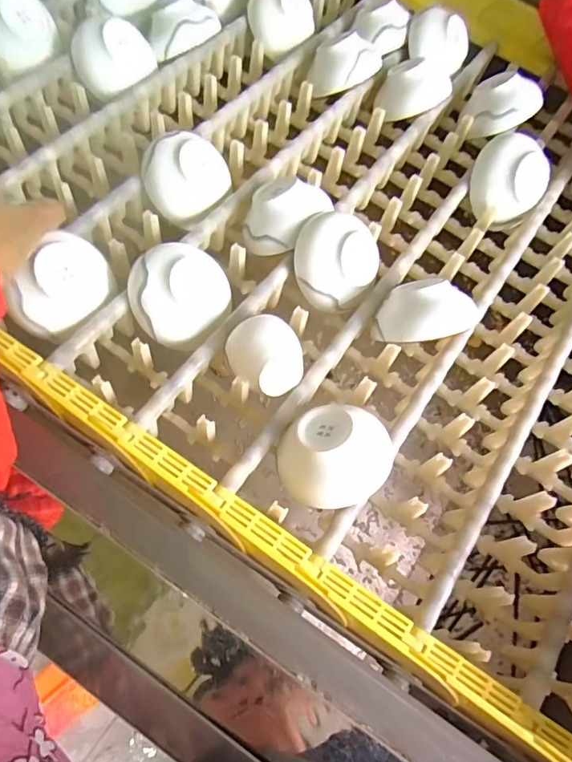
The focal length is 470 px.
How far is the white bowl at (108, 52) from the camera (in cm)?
60.5
